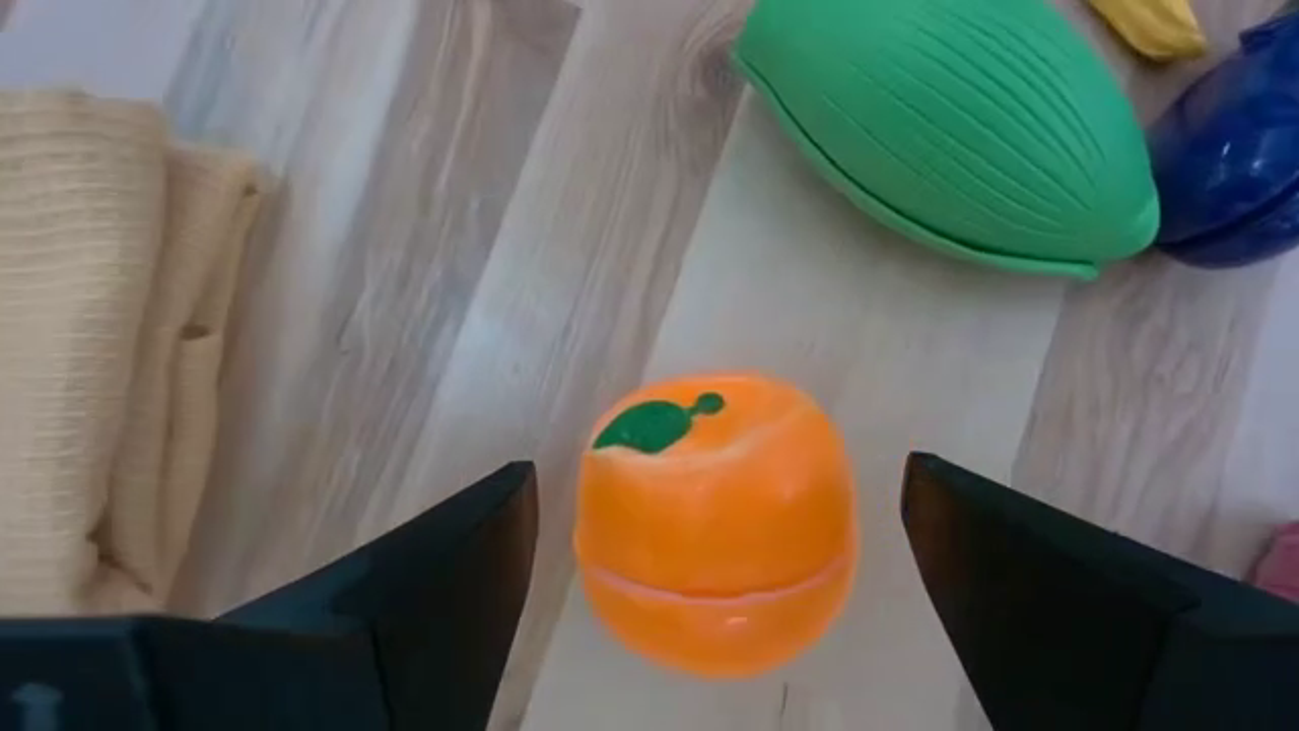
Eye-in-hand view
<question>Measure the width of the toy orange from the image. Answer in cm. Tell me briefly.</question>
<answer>Around 4.8 centimeters, I'd say.</answer>
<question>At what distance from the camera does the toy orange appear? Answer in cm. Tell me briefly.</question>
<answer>10.3 centimeters.</answer>
